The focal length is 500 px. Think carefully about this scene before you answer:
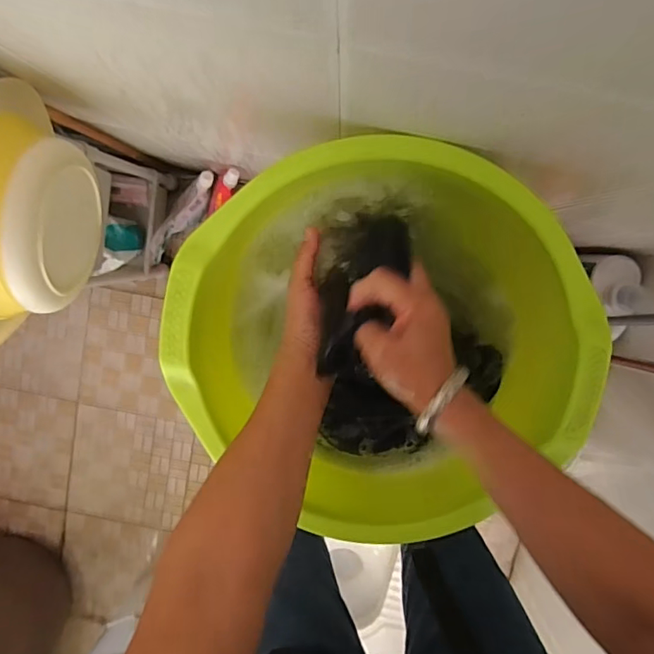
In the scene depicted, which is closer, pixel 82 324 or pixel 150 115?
pixel 150 115

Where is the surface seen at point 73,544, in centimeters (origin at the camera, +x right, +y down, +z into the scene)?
(-68.7, 58.9, 134.5)

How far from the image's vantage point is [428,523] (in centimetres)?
52.1

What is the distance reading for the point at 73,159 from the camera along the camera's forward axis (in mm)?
524

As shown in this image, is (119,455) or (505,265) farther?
(119,455)

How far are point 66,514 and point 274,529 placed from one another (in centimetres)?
121.3

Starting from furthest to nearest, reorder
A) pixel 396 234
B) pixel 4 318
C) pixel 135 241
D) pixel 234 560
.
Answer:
pixel 135 241, pixel 4 318, pixel 396 234, pixel 234 560

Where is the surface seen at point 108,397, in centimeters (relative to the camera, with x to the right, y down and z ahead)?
(-57.8, 18.6, 131.2)

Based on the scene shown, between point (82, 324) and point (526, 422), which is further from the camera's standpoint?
point (82, 324)

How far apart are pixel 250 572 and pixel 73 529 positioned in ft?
4.008

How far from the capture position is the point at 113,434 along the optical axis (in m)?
1.278

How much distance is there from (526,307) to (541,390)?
0.333 feet

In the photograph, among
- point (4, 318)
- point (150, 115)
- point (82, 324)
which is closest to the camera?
point (4, 318)

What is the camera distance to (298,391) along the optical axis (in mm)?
453

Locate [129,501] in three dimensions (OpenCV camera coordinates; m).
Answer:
(-0.521, 0.461, 1.313)

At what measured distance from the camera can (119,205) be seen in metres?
1.029

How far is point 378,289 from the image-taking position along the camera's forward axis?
417 mm

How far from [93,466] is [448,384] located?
118.3 centimetres

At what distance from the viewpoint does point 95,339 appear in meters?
1.265

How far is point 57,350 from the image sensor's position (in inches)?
48.50

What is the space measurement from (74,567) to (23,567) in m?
0.128

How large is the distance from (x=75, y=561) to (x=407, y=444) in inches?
46.86

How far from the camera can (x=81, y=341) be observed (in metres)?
1.250
